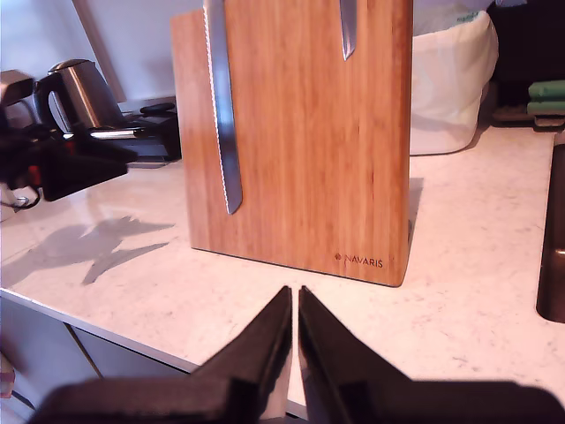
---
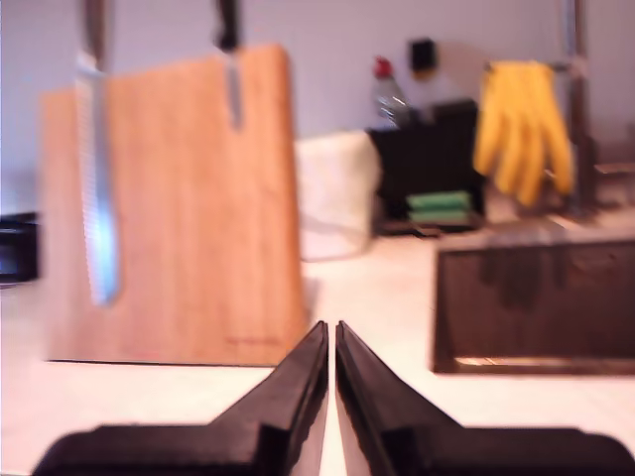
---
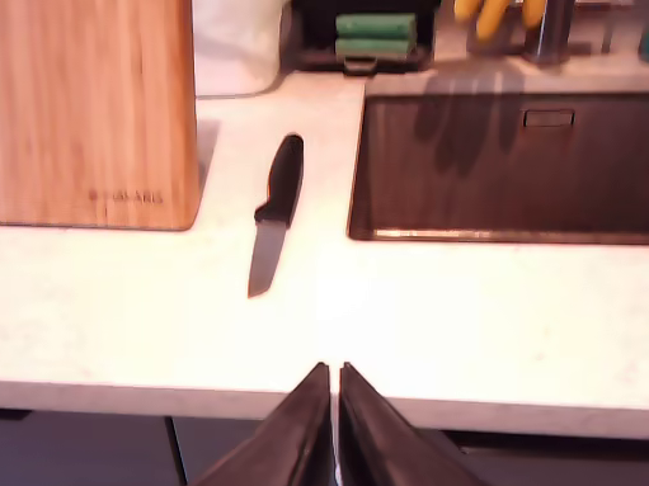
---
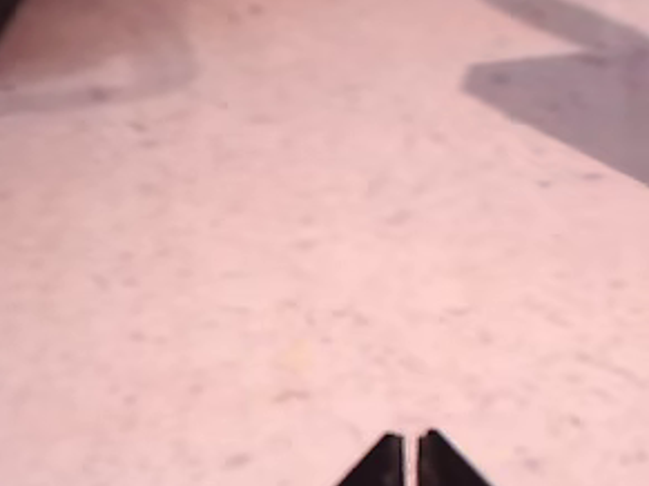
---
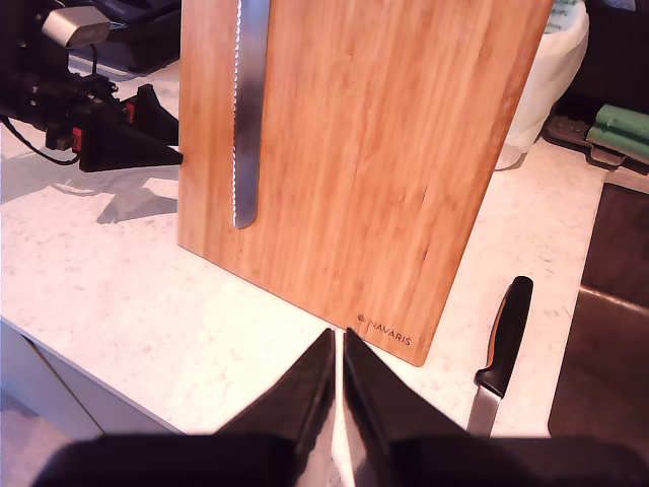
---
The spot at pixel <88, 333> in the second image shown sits 0.44 metres from the camera.
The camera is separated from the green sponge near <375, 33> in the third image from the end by 0.69 metres.
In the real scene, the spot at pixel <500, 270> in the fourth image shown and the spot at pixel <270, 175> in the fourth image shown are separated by 0.11 metres, point to point.
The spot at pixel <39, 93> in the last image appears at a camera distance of 0.42 metres.
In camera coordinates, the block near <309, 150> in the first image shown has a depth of 0.39 metres.
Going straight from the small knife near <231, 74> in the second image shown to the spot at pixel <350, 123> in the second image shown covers 0.43 metres.
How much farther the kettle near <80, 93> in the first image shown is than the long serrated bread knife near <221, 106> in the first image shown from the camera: 0.59 metres.
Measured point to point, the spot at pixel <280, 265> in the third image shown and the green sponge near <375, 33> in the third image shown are 0.45 metres apart.
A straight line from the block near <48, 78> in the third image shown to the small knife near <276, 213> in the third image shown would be 0.16 metres long.
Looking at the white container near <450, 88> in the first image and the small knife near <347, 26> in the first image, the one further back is the white container.
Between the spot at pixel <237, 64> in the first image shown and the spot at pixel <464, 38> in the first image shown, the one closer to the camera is the spot at pixel <237, 64> in the first image shown.
